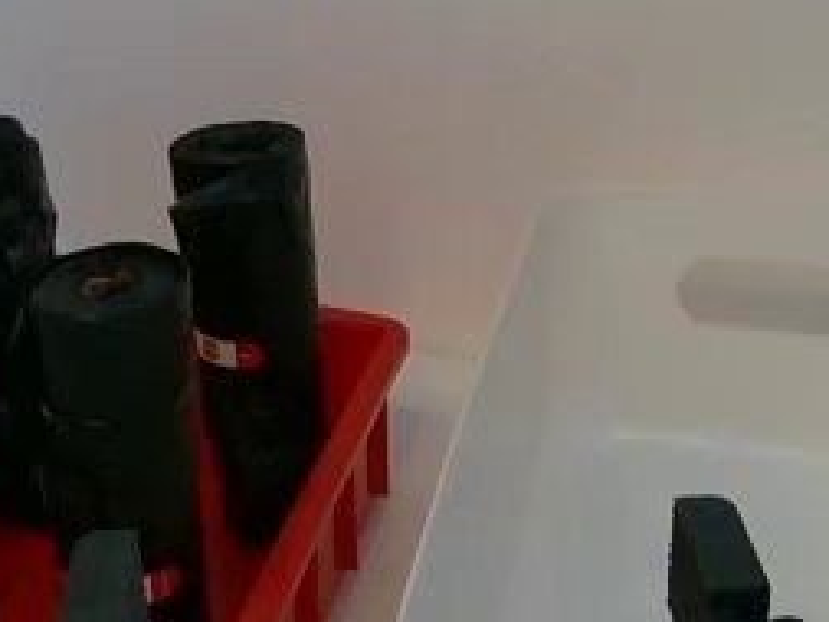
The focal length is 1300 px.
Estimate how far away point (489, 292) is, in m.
0.610
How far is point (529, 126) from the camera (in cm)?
57.2
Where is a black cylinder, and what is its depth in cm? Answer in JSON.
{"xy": [109, 306], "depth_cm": 33.9}
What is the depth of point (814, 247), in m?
0.515
